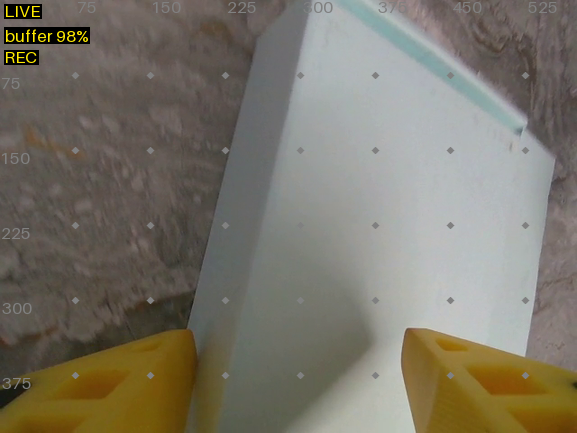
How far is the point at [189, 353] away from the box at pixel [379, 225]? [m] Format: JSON {"estimate_m": 0.060}
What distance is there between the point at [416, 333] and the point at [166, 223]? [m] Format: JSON {"estimate_m": 0.077}
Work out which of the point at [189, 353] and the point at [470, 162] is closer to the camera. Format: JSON {"estimate": "point at [189, 353]"}
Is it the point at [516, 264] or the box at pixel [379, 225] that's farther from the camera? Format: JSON {"estimate": "point at [516, 264]"}
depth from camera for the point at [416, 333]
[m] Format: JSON {"estimate_m": 0.085}
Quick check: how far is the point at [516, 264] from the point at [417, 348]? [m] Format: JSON {"estimate_m": 0.084}
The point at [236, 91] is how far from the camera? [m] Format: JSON {"estimate_m": 0.119}
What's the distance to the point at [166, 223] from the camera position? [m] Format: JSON {"estimate_m": 0.108}
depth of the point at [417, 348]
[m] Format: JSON {"estimate_m": 0.082}
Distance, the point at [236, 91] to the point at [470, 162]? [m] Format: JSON {"estimate_m": 0.083}
